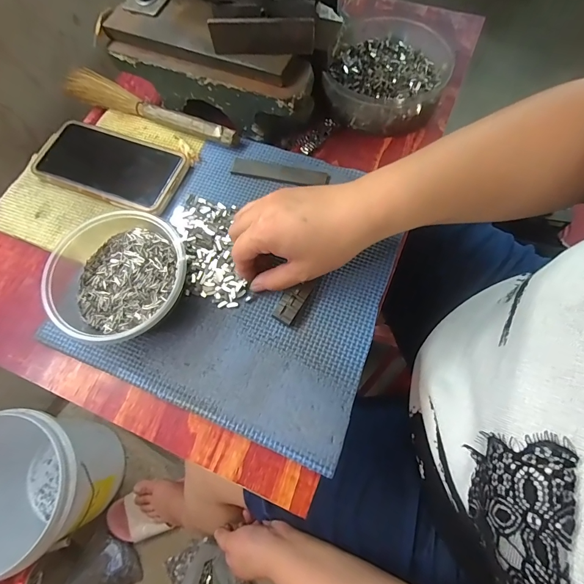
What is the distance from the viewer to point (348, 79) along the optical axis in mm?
389

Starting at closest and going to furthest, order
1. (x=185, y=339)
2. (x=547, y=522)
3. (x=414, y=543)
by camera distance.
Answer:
(x=547, y=522)
(x=185, y=339)
(x=414, y=543)

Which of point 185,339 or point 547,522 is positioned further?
point 185,339

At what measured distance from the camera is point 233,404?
11.39 inches

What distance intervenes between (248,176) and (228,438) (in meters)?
0.253

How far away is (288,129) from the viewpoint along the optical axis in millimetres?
398

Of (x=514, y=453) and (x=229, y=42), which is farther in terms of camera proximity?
(x=229, y=42)

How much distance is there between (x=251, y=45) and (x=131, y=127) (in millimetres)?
175

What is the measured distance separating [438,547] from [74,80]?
65.2 centimetres

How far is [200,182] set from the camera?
1.222 ft

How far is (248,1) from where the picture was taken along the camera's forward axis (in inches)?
12.28

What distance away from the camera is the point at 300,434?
28.0cm

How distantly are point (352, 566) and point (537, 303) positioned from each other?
315mm

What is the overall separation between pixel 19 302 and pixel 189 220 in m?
0.182

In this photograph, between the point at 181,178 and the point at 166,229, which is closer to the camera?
the point at 166,229

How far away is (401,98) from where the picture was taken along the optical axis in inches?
14.75

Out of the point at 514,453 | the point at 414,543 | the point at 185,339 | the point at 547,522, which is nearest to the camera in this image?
the point at 547,522

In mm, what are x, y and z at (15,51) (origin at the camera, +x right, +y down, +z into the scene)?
(-360, -313, 463)

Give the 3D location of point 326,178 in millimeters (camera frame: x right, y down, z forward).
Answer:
(35, -115, 361)

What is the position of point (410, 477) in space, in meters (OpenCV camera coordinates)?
(0.127, 0.200, 0.384)

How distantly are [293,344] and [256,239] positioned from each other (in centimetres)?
9.7

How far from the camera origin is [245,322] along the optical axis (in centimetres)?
31.3

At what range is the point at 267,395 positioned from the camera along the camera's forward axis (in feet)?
0.954
